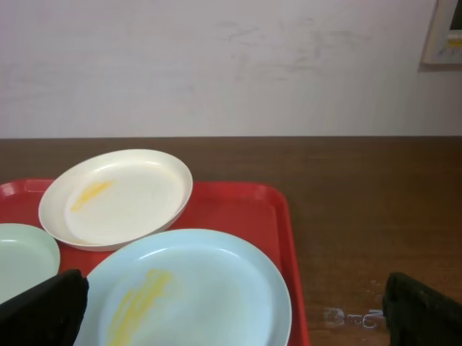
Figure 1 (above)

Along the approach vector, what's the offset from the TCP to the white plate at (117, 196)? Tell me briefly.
29 cm more.
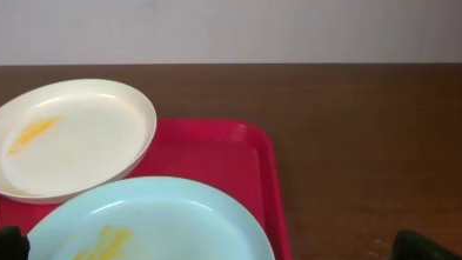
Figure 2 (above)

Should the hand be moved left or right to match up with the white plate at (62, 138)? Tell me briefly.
The white plate at (62, 138)? left.
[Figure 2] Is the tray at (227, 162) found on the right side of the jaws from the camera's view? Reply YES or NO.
YES
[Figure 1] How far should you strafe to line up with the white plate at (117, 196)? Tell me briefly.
Looks like 16 cm to the left.
